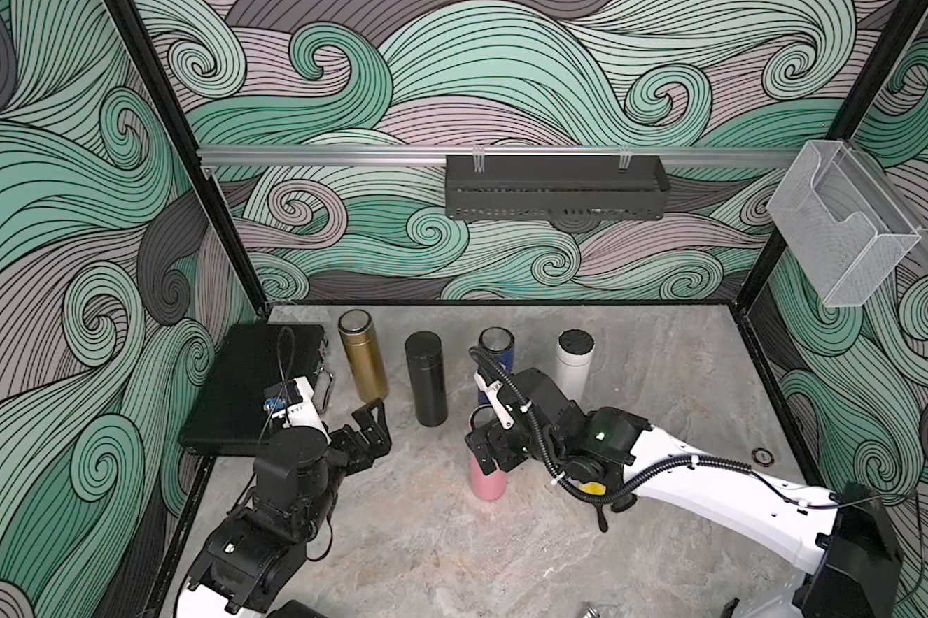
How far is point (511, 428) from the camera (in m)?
0.679
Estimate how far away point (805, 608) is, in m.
0.462
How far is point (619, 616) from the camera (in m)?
0.797
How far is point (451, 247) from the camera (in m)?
1.165
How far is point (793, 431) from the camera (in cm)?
106.4
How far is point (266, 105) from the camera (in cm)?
92.1
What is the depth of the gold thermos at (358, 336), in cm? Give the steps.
Real size ≈ 11.2 cm
Endpoints: (349, 309), (368, 364)
Size in pixels = √((368 − 349)² + (364 − 309)²) = 58 px
Focal length ≈ 510 px
Distance = focal length × real size / size in pixels = 510 × 11.2 / 58 = 98.5 cm
